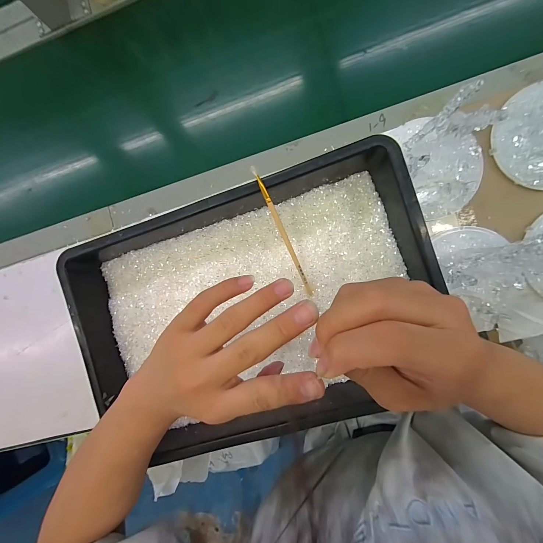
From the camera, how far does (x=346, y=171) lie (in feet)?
0.994

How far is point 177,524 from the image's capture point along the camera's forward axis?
1188 millimetres

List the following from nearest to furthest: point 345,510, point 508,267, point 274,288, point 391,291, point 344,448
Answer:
point 391,291
point 274,288
point 345,510
point 508,267
point 344,448

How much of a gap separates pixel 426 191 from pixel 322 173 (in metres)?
0.135

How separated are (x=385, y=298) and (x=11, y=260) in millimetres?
581

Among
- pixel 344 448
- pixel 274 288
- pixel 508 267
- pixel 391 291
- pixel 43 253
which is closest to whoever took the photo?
pixel 391 291

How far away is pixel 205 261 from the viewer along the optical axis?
32.8 cm

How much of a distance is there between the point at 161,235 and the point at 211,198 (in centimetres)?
10.1

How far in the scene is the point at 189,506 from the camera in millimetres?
1224

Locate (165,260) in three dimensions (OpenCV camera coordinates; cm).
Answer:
(-14.2, -1.5, 33.2)

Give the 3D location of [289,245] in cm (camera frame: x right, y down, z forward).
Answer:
(2.1, -3.0, 28.8)

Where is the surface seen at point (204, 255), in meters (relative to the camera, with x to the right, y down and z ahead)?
(-0.089, -0.022, 0.328)

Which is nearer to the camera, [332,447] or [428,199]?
[428,199]

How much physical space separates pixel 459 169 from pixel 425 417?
0.315m

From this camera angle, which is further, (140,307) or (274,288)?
(140,307)

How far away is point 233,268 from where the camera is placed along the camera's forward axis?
0.325 m

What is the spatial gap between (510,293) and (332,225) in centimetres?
23.8

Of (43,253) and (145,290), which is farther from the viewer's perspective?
(43,253)

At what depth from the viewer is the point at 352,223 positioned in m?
0.305

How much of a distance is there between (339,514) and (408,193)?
323 mm

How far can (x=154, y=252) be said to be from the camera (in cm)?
33.3

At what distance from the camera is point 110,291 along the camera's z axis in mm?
346

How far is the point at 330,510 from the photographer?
0.820 feet
